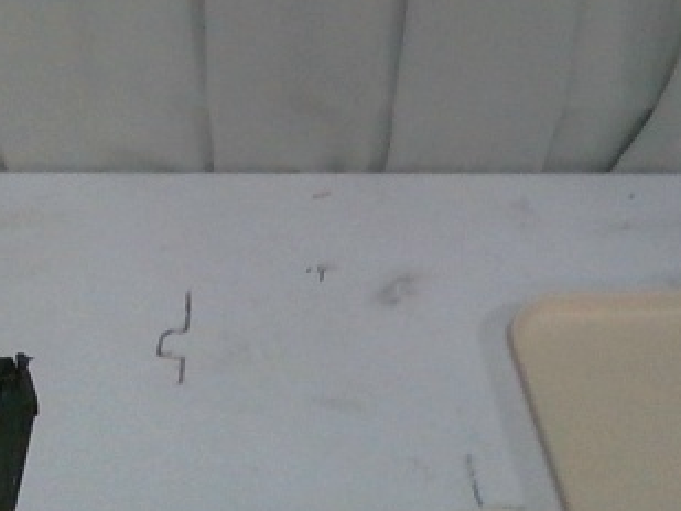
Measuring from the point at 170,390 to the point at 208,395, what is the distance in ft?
0.064

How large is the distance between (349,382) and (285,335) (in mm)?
47

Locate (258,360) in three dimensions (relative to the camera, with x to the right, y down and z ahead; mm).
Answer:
(-43, 54, 468)

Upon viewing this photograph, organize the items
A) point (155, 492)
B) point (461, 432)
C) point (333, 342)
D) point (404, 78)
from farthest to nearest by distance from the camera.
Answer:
point (404, 78), point (333, 342), point (461, 432), point (155, 492)

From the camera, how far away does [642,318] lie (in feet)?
1.652

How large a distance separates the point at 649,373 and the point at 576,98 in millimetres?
197

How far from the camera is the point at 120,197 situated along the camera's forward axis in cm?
58.1

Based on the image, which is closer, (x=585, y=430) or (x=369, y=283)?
(x=585, y=430)

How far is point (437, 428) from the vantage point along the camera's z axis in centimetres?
43.6

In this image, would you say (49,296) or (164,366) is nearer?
(164,366)

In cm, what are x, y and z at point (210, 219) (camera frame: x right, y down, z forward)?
(-8.4, -2.4, 56.3)

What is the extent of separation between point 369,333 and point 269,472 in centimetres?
10.6

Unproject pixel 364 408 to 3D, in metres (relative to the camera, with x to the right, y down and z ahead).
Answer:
(0.011, 0.075, 0.444)

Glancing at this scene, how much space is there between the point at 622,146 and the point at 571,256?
0.376 ft

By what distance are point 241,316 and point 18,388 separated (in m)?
0.396

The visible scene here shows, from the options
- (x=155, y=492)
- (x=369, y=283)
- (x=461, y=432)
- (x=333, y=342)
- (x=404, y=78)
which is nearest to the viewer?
(x=155, y=492)

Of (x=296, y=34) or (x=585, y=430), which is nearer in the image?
(x=585, y=430)

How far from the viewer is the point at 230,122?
57.4cm

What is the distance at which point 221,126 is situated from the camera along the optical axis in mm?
577

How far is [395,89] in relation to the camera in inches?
22.13

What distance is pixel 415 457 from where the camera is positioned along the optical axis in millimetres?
421

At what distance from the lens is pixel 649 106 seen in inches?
23.29

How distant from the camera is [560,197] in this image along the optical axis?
0.602 m
